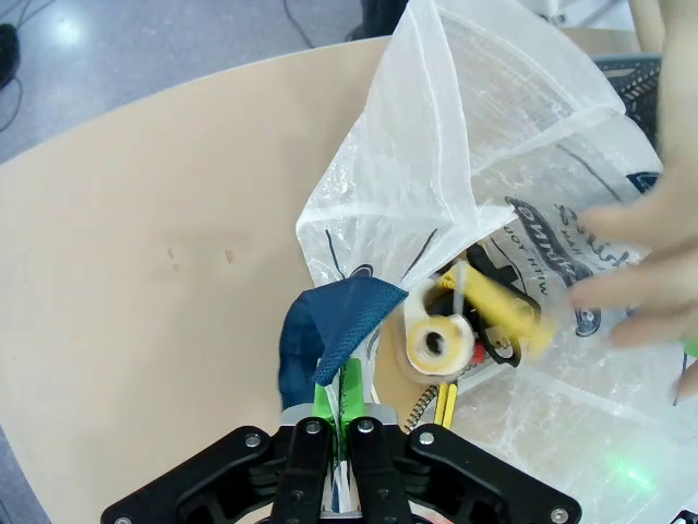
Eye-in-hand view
Q: How far back from the lens is pixel (159, 47)? Report lengths in cm.
A: Maybe 120.4 cm.
Q: From this vantage point, how far off is pixel (183, 289)? Report lengths in cm.
A: 36.5 cm, roughly.
Q: Where along the depth axis is pixel (183, 247), counting from the camera? Report lengths in cm.
A: Depth: 36.5 cm.
